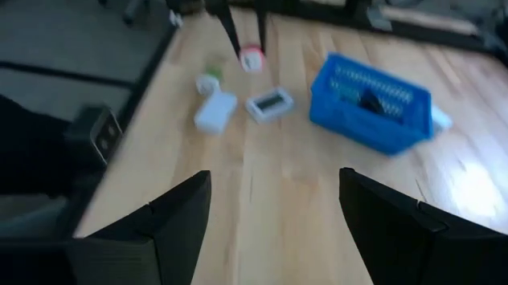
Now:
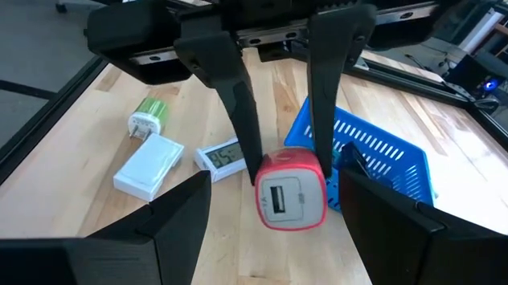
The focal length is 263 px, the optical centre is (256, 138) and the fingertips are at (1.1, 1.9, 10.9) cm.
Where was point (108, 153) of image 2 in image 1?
[185, 107]
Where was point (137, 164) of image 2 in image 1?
[207, 110]
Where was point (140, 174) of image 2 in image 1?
[211, 116]
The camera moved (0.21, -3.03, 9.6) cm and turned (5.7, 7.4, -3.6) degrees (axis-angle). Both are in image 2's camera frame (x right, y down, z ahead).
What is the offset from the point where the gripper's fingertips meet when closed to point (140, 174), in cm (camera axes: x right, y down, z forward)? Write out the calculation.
Same point in image 1: (211, 116)
Lens distortion: small
Corrected for the turn = (211, 116) rotated by (-5.7, -7.4, 3.6) degrees = (176, 138)
Disparity in x = 176 - 140 = 36 px
Pixels from centre = 176 - 256 = -80 px
Depth = (focal length * move right - pixels from centre * move ahead) / disparity = (263 * 0.21 - (-80) * 9.6) / 36 = (55.23 - (-768)) / 36 = 823.23 / 36 = 22.9 cm
Right of the camera = (x - centre x) * depth / focal length = (140 - 256) * 22.9 / 263 = -10.1 cm
Down from the camera = (y - centre y) * depth / focal length = (174 - 138) * 22.9 / 263 = 3.1 cm
Offset = (right, down, depth) - fingertips = (-10.1, 3.1, 22.9) - (1.1, 1.9, 10.9) = (-11.2, 1.2, 12.0) cm
Would closing now pinch that exact spot? no
